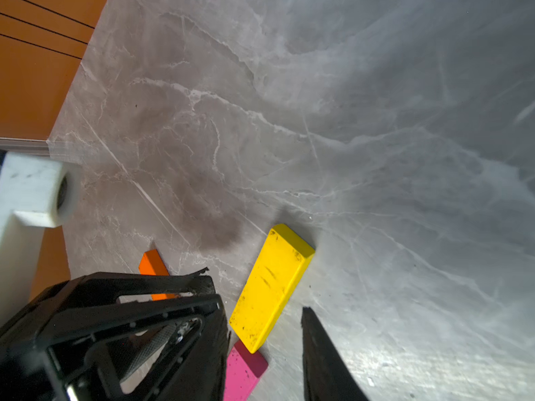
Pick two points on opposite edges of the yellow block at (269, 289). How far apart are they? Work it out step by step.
Physical size ≈ 3.1 cm
Edges: (248, 277), (288, 300)
Apparent size = √((288 - 248)² + (300 - 277)²) = 46 px
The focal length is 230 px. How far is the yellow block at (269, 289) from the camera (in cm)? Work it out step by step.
Distance from the camera = focal length · physical size / apparent size = 230 · 3.1 / 46 = 15.5 cm
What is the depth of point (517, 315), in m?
0.096
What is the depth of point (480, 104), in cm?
9.7
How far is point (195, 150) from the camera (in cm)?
21.5
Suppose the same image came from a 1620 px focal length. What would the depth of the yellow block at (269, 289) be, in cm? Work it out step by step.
Distance from the camera = focal length · physical size / apparent size = 1620 · 3.1 / 46 = 109.2 cm
